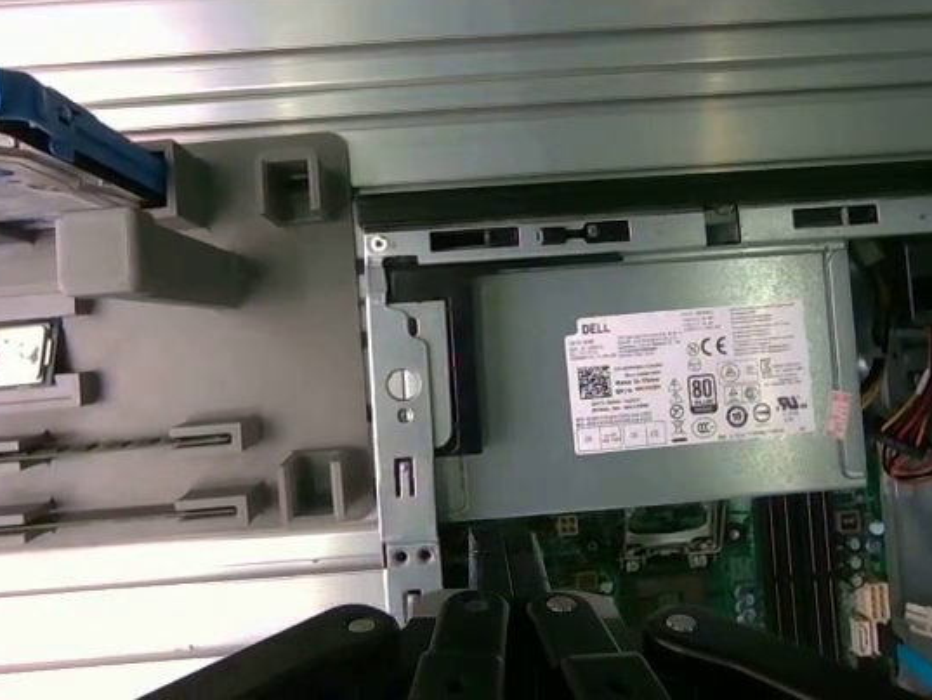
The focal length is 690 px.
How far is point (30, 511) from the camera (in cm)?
34.1
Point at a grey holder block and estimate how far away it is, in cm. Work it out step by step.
Location: (113, 252)
Opposite edges: (148, 300), (153, 220)
Span in the image = √((153 − 148)² + (300 − 220)²) = 80 px
Actual span ≈ 2.8 cm
Depth = focal length × actual span / span in the image = 690 × 2.8 / 80 = 24.1 cm
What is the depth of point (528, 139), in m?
0.38
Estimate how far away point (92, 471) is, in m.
0.36
